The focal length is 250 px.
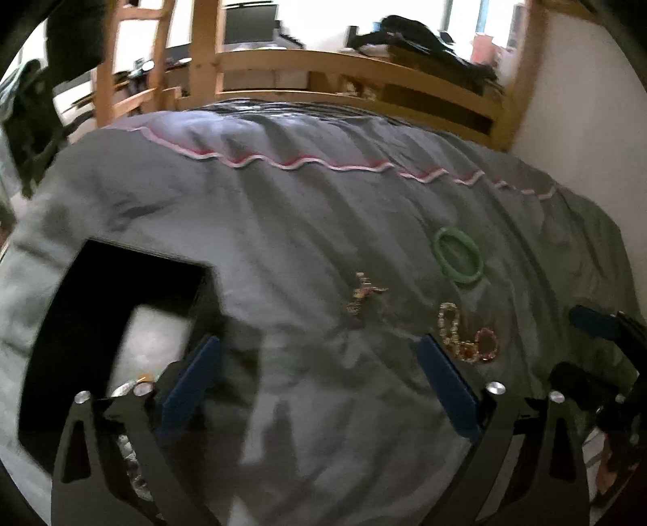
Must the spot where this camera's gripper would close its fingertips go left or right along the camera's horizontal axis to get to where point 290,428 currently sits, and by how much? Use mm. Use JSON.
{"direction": "left", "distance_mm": 20}

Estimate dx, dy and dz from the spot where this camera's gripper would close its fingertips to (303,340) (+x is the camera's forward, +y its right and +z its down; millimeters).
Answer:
(49, -13, 18)

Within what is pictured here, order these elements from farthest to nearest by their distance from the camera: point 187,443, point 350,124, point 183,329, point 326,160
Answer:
point 350,124, point 326,160, point 183,329, point 187,443

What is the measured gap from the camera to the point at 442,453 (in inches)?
5.23

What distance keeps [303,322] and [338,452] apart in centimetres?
10.1

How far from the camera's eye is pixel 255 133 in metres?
0.362

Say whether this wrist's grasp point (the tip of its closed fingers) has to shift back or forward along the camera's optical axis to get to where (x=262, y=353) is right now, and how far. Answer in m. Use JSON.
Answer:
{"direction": "forward", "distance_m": 0.042}

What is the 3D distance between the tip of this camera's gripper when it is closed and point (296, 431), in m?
0.076

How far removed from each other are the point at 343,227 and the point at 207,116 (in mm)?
366

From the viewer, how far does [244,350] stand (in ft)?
0.564

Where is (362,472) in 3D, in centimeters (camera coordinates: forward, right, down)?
(12.5, 2.8, 13.6)

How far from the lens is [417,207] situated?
0.285 meters

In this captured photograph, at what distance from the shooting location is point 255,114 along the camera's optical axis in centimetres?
41.8

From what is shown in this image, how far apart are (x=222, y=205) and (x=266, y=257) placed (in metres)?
0.088

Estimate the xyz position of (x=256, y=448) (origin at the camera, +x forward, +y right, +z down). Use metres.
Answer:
(0.129, -0.043, 0.117)

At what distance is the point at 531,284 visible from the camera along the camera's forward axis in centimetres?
23.7

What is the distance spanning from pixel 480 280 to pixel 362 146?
0.903 ft

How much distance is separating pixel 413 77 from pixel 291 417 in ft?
2.863

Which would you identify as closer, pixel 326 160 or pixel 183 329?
pixel 183 329

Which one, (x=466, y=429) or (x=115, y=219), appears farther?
(x=115, y=219)

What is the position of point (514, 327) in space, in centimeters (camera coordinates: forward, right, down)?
(20.3, 20.8, 6.2)

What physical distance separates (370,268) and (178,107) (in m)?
0.803

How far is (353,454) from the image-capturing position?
0.439 feet

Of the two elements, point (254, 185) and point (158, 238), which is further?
point (254, 185)

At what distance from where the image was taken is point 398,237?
25.2 cm

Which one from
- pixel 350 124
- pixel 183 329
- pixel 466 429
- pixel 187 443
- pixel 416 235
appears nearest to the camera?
pixel 466 429

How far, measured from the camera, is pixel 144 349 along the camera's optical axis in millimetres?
151
